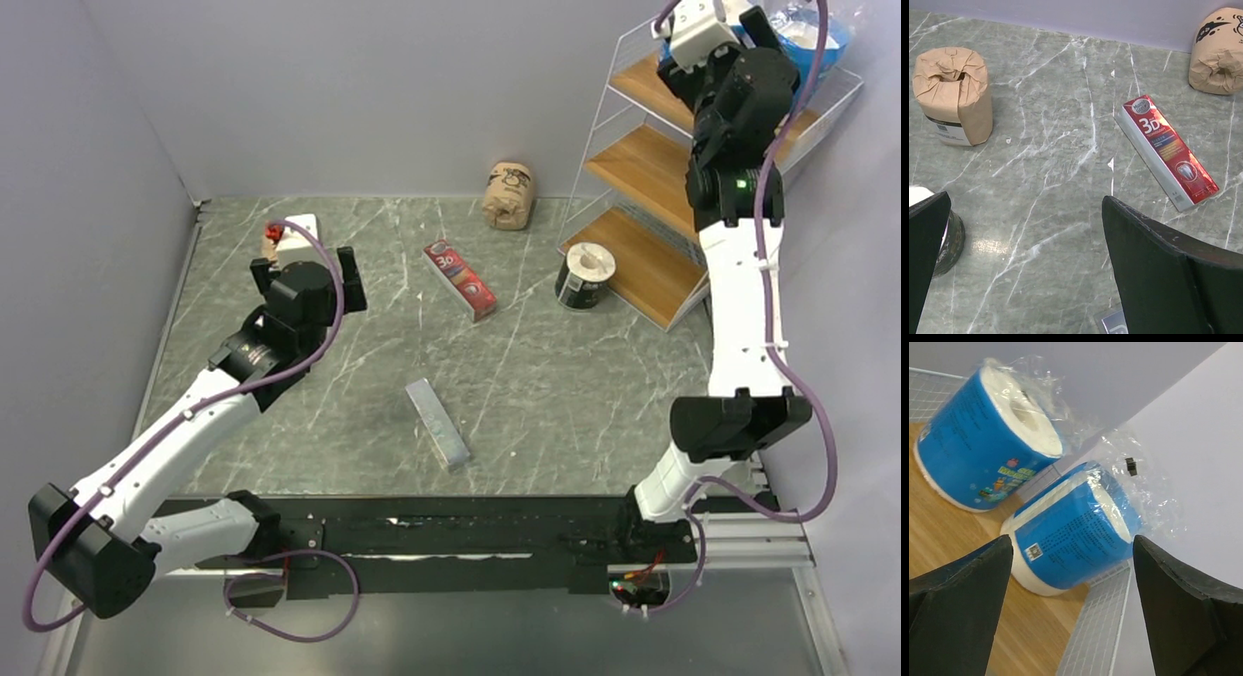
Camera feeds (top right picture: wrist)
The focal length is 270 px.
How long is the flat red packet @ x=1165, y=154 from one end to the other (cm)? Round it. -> In real life, the flat red packet @ x=1165, y=154 is about 19 cm long.
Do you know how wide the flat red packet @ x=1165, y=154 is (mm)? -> Measured across, the flat red packet @ x=1165, y=154 comes to 67 mm.
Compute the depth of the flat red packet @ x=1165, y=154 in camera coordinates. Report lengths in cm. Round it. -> Relative to the camera, the flat red packet @ x=1165, y=154 sits at a depth of 43 cm.
